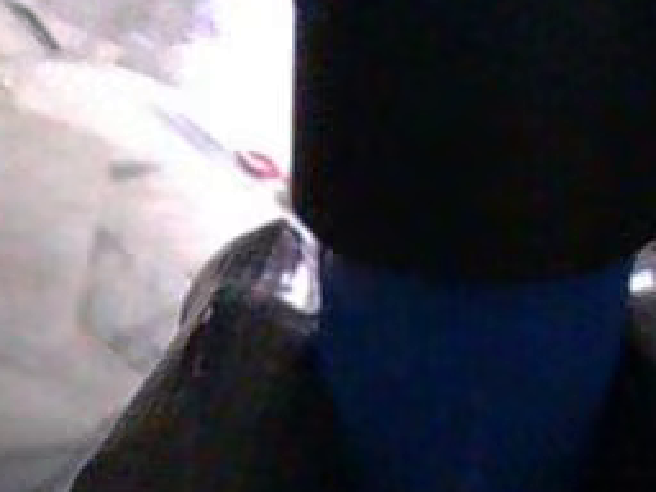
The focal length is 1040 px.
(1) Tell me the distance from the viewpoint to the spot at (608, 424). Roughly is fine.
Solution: 7 cm
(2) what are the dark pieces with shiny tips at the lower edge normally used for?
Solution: They look like gripper fingers, used for grasping and holding objects.
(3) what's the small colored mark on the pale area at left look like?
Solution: a small red loop
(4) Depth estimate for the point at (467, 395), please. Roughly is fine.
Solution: 6 cm
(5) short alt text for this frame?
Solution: Blurry wrist-cam close-up of a large dark object
